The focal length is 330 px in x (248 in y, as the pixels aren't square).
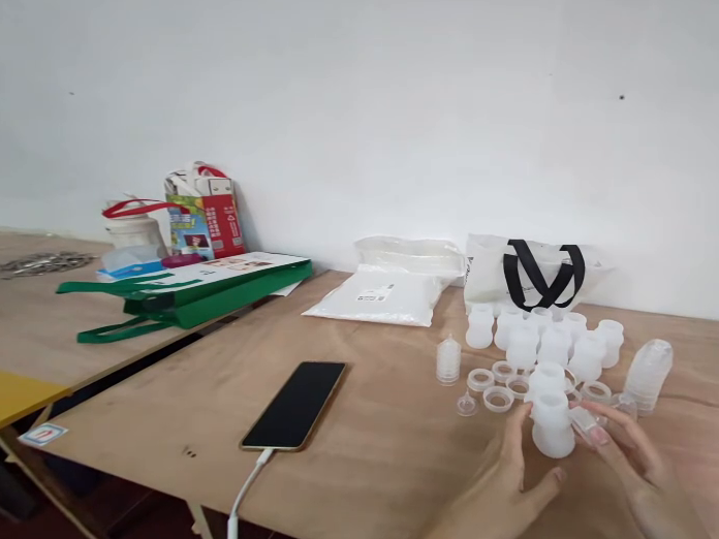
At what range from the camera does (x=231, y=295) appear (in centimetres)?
87.3

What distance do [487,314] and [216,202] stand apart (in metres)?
0.798

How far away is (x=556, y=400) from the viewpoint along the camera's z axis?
36.3cm

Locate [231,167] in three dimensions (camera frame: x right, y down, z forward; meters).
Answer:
(-0.348, -0.388, 1.057)

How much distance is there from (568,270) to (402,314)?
34.7 centimetres

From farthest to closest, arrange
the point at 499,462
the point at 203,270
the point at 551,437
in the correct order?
the point at 203,270
the point at 551,437
the point at 499,462

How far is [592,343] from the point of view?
0.459m

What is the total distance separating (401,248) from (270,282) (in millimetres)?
343

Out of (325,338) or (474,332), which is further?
(325,338)

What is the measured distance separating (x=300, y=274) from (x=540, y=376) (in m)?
0.728

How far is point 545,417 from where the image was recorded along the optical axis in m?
0.368

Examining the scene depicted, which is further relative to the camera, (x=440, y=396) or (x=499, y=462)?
(x=440, y=396)

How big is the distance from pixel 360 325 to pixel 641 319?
61.7cm

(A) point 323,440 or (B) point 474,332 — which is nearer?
(A) point 323,440

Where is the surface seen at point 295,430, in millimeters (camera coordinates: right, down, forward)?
(-71, 273, 515)

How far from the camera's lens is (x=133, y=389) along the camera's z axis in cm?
69.0

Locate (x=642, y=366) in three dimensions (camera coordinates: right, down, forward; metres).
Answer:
(0.379, 0.184, 0.385)

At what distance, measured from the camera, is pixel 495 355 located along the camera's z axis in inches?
22.82

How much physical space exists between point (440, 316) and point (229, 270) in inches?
20.18

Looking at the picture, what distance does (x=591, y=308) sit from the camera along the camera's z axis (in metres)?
0.681

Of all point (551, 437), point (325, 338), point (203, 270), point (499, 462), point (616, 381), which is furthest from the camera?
point (203, 270)

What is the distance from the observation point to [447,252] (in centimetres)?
78.9

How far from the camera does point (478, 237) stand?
0.573 m
